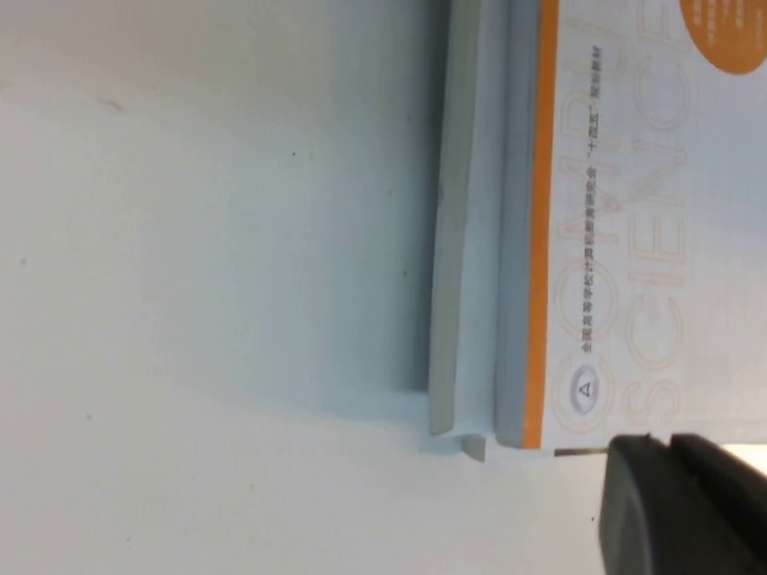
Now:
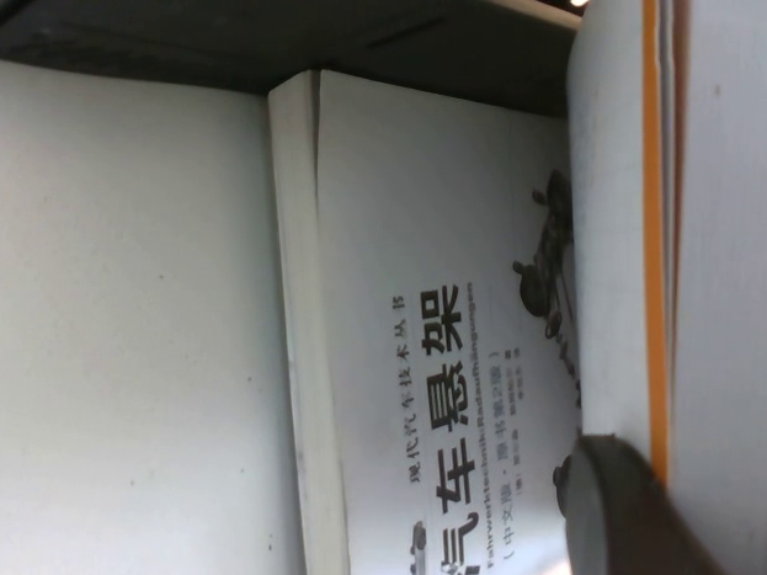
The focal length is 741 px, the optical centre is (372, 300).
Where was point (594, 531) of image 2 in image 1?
on the gripper
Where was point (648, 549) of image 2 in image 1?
on the gripper
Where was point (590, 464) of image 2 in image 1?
on the gripper
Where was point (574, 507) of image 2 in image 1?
on the gripper
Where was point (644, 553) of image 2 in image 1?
on the gripper
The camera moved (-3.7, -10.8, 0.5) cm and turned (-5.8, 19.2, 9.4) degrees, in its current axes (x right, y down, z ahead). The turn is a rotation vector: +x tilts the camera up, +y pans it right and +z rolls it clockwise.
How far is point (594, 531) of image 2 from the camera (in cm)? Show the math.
Match in image 1: it moves with the camera, so can't triangulate
Depth ≈ 9.7 cm
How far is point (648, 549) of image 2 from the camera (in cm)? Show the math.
Match in image 1: it moves with the camera, so can't triangulate
Depth ≈ 7.9 cm
